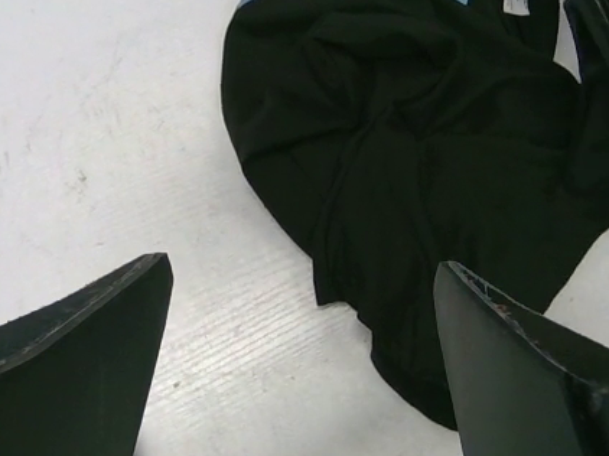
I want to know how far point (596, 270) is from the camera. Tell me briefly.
Looking through the camera, point (596, 270) is about 349 mm away.
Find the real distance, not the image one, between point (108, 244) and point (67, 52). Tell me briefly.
Going straight from point (108, 244) to point (67, 52) covers 142 mm.
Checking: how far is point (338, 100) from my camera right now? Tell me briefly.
The range from the camera to point (338, 100) is 345 mm.
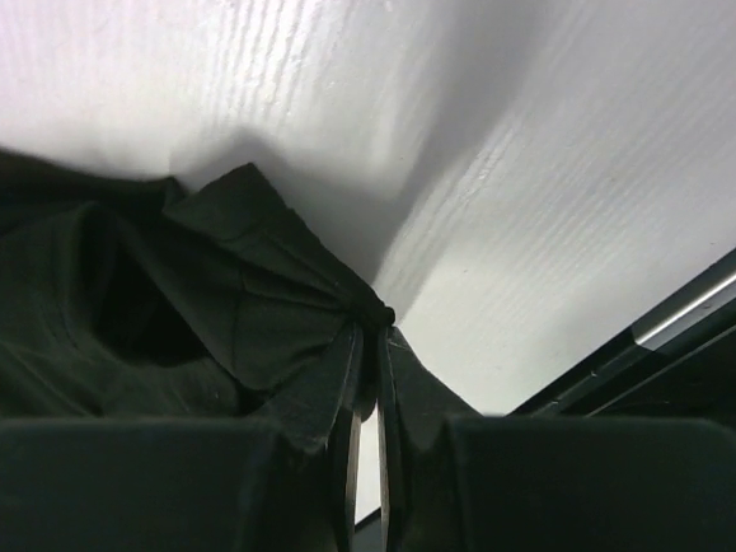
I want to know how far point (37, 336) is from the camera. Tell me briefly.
Looking through the camera, point (37, 336) is about 183 mm away.
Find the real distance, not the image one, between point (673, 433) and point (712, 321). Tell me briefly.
Going straight from point (673, 433) to point (712, 321) covers 165 mm.
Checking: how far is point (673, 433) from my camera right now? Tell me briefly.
The range from the camera to point (673, 433) is 33 mm.
